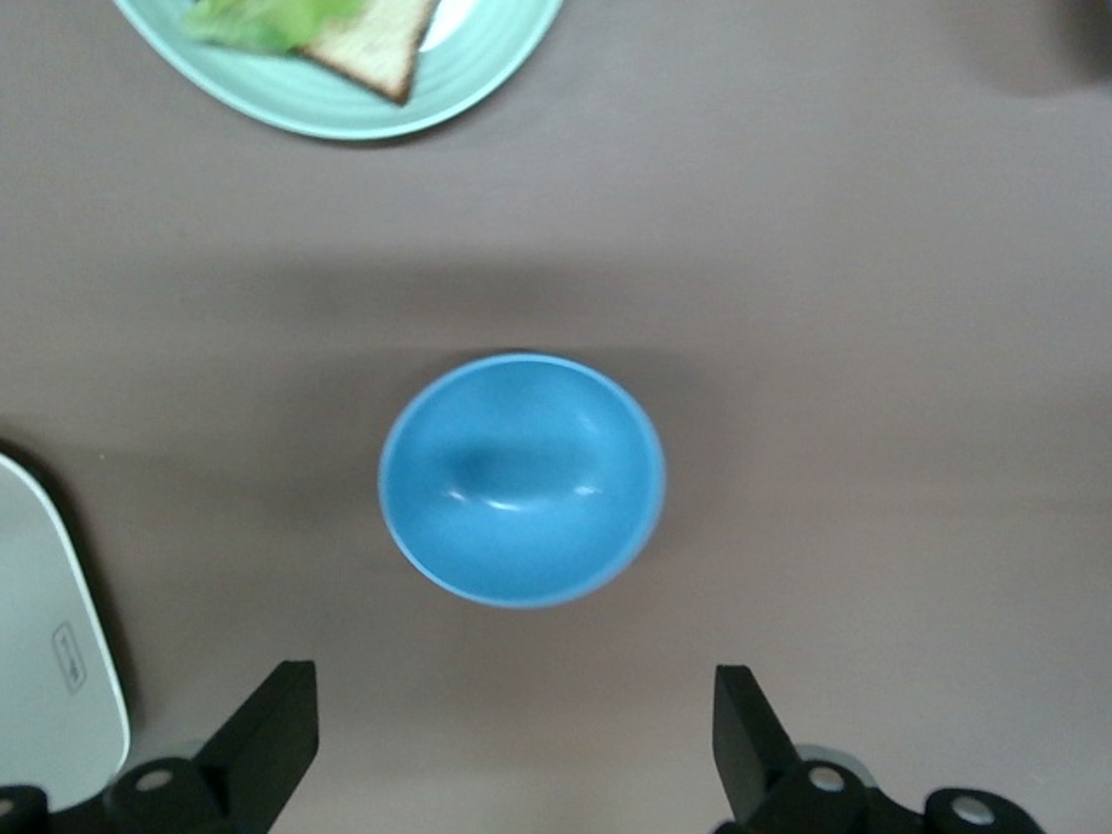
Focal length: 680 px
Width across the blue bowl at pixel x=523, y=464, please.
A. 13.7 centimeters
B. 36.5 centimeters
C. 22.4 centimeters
A
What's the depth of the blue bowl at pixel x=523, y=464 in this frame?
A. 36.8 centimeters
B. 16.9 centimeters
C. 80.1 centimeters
A
